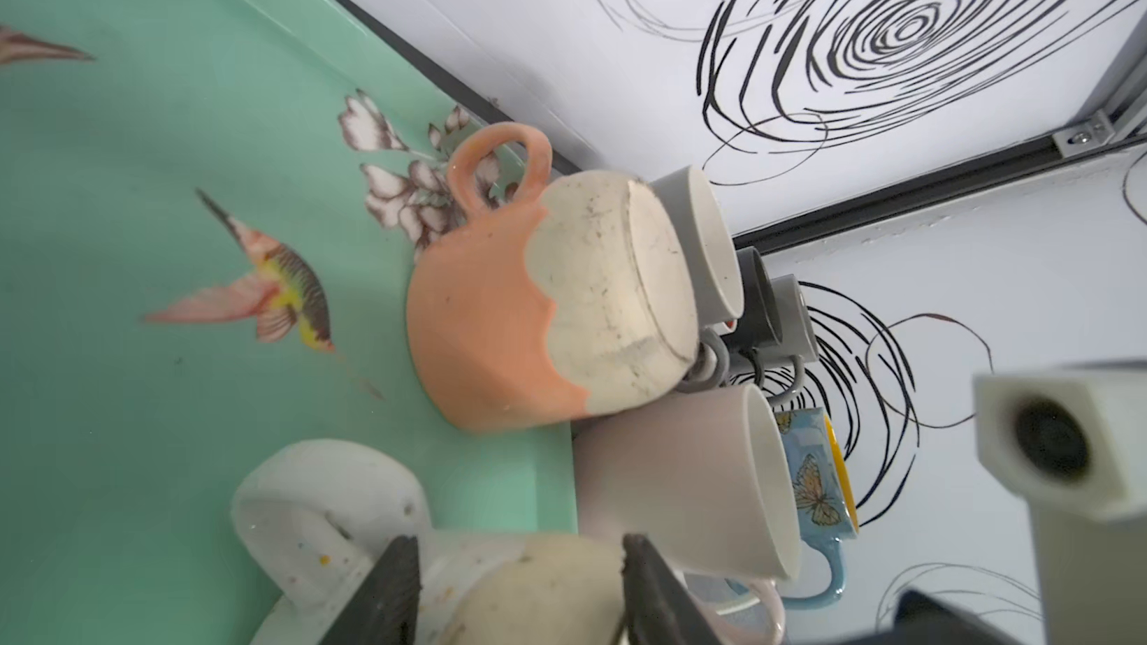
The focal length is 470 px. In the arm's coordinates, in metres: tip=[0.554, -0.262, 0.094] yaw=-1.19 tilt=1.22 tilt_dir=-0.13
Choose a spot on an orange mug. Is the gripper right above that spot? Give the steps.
Orange mug: pixel (486, 328)
Where the gripper would land: (521, 552)
Offset right in the picture ≈ 0.027 m, after correcting for the viewing angle (in raw pixels, the point is left of the landing spot)
Offset up in the picture ≈ 0.065 m
Picture right, in the arm's axes = (cos(yaw), sin(yaw)) = (cos(-1.19), sin(-1.19)) = (0.372, -0.928)
Picture up, in the arm's axes = (-sin(yaw), cos(yaw)) = (0.928, 0.372)
Move = offset right × picture right + offset up × picture up = 0.027 × (0.372, -0.928) + 0.065 × (0.928, 0.372) = (0.070, -0.001) m
New position = tip + move = (0.554, -0.262) + (0.070, -0.001) = (0.624, -0.263) m
Length of the move = √(0.070² + (-0.001)²) = 0.070 m
Lined up (within 0.02 m)? 0.070 ≥ 0.02, so no
